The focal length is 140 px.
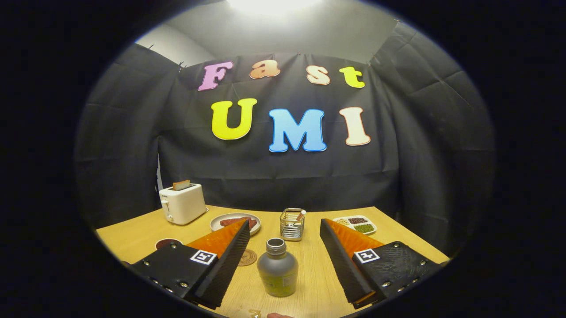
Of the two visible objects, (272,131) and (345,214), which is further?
(272,131)

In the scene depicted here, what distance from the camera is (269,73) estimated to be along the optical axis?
2.886 feet

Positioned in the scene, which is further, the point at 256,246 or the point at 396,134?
the point at 396,134

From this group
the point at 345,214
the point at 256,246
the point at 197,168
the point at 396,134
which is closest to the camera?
the point at 256,246

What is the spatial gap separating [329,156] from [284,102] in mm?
486

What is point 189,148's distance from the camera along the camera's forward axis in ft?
2.81

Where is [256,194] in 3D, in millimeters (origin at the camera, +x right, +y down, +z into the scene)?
(-183, 208, 838)

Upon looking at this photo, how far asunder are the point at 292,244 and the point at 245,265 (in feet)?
0.56

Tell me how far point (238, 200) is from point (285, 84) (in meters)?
0.93

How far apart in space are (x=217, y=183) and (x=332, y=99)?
981 millimetres

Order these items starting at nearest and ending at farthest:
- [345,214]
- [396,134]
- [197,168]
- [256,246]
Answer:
[256,246]
[345,214]
[396,134]
[197,168]

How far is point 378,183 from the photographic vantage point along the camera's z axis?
738 millimetres

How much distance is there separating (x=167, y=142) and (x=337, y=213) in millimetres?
1310

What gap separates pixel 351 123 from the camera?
2.658 ft

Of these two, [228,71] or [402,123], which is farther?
[228,71]

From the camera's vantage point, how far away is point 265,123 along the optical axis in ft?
2.80

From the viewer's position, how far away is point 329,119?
841 mm

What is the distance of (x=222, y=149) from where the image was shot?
85.3 cm

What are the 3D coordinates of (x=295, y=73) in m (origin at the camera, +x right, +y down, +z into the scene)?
(0.061, -0.760, 0.861)

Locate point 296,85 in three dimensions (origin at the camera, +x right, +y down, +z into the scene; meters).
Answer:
(0.070, -0.630, 0.857)

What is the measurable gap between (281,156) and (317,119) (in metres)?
0.35

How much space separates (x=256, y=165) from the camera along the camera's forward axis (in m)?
0.84

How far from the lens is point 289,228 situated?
0.43 m
